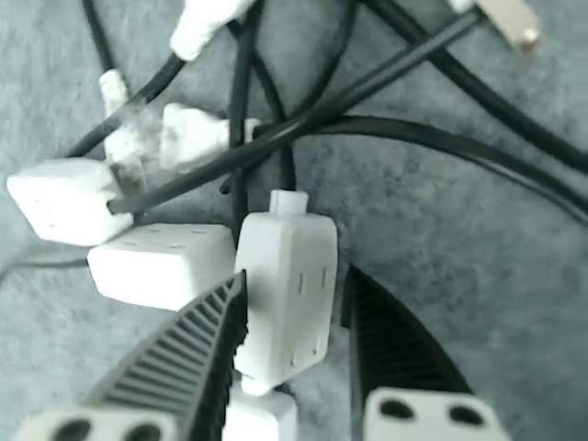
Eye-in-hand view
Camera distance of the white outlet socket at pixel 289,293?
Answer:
approximately 11.8 centimeters
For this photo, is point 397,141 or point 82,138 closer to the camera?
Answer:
point 397,141
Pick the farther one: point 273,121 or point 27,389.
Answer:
point 27,389
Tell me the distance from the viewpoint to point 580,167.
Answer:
approximately 10.0 centimeters
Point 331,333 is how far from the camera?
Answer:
approximately 14.0 centimeters
